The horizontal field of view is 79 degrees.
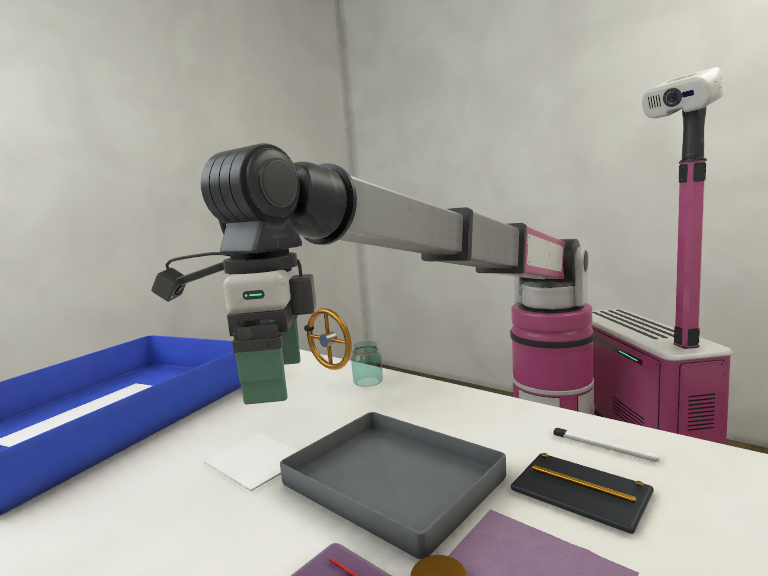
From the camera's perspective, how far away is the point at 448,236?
0.712 meters

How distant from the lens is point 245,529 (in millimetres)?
579

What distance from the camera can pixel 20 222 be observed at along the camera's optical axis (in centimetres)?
183.9

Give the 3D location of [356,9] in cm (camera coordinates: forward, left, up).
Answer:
(292.9, 17.4, 176.4)

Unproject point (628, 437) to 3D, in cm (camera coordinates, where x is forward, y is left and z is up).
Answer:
(72.3, -38.2, -23.4)

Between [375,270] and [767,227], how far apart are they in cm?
210.9

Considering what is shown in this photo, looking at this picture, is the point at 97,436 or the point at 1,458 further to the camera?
the point at 97,436

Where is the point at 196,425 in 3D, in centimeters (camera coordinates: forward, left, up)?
(89.0, 36.1, -26.5)

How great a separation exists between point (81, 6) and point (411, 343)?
244.1cm

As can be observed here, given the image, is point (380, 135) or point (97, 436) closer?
point (97, 436)

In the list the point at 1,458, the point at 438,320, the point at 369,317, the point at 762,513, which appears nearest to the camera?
the point at 762,513

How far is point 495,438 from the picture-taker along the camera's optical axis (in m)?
0.752

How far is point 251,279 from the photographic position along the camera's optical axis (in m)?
0.409

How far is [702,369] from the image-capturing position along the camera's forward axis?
1124mm

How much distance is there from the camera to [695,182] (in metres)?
1.084

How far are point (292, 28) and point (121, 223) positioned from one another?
1552mm

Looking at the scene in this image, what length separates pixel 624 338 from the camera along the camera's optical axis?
1.295 metres

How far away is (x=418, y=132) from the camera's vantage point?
2.785 meters

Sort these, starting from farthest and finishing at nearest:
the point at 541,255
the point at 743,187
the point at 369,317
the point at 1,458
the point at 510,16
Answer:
the point at 369,317 > the point at 510,16 > the point at 743,187 > the point at 541,255 > the point at 1,458

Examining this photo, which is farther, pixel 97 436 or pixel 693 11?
pixel 693 11

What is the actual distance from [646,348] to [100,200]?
7.157ft

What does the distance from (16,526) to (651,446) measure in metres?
0.902

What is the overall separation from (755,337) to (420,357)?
177.2cm
